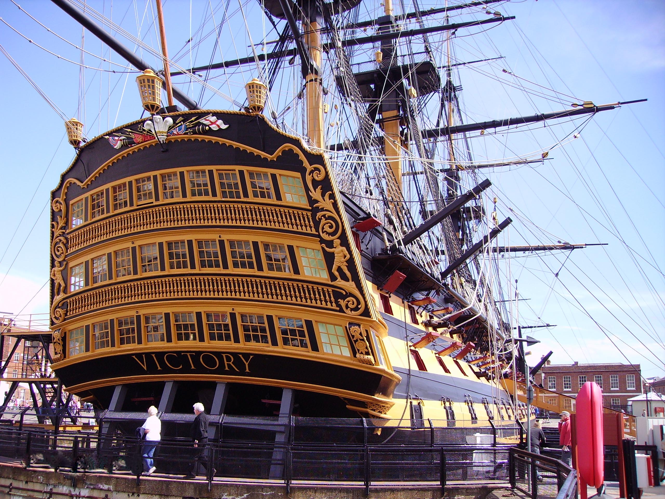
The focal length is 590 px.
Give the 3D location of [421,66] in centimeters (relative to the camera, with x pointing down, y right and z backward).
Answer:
(-1059, 516, -3428)

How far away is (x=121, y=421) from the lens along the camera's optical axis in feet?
40.7

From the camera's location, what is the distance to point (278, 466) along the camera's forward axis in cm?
1056

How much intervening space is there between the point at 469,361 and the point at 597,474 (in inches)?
807

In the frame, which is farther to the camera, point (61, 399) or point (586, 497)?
point (61, 399)

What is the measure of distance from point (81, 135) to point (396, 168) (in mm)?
19889

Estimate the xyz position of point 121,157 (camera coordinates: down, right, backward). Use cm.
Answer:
(-222, -508, -1433)

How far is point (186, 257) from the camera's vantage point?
13.8m

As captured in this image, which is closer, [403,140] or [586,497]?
[586,497]

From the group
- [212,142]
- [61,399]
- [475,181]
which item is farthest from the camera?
[475,181]

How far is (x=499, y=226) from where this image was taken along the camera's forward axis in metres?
24.3

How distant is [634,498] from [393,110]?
28.8 metres

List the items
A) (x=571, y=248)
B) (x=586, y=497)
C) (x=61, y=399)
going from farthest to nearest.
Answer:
1. (x=571, y=248)
2. (x=61, y=399)
3. (x=586, y=497)

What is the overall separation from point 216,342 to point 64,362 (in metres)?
4.62

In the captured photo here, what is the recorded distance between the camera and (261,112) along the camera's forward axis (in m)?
13.6

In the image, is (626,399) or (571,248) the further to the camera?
(626,399)

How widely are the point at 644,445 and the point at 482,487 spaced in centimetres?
265

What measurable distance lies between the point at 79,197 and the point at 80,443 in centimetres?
677

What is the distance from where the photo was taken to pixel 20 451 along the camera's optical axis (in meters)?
11.5

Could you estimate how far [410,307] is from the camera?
1861 cm

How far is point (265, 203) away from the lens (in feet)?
44.1

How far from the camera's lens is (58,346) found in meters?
15.5

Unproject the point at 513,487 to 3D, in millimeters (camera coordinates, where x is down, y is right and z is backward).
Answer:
(3710, 2821, -9266)
